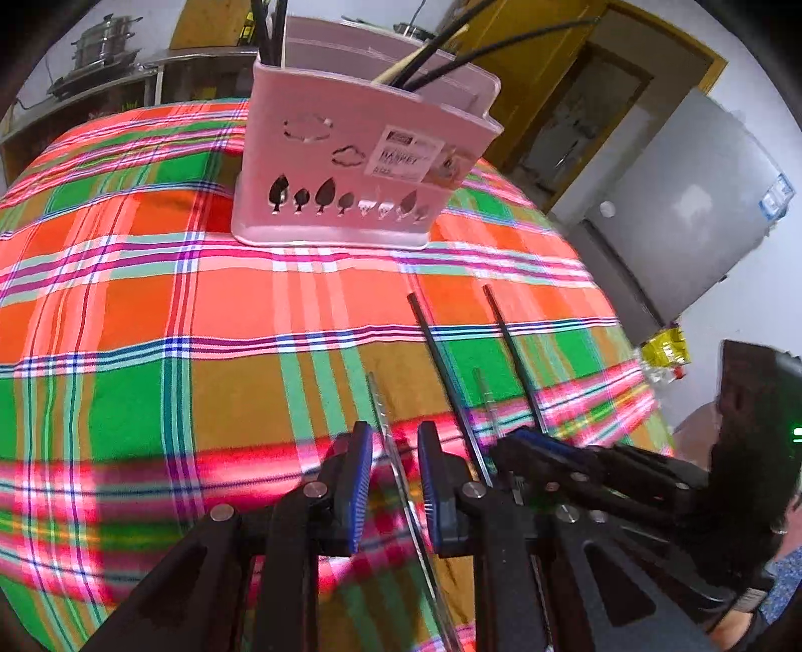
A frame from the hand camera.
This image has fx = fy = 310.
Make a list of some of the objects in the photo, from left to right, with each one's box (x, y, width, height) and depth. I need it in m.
- pink plastic basket: [232, 59, 270, 189]; 0.138 m
- black chopstick: [408, 293, 85, 193]; 0.159 m
- black chopstick: [483, 285, 65, 149]; 0.196 m

